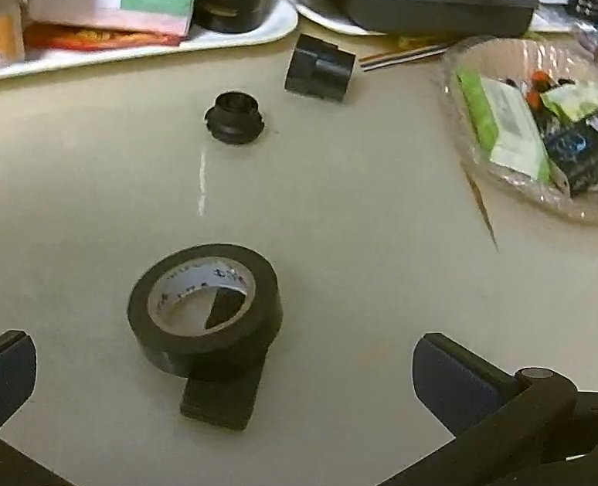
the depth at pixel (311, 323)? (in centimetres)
30.9

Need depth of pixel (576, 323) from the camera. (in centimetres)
34.2

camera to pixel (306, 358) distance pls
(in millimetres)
295

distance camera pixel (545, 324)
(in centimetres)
33.7

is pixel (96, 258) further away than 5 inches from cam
Yes

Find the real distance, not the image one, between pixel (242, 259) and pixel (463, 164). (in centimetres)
21.5

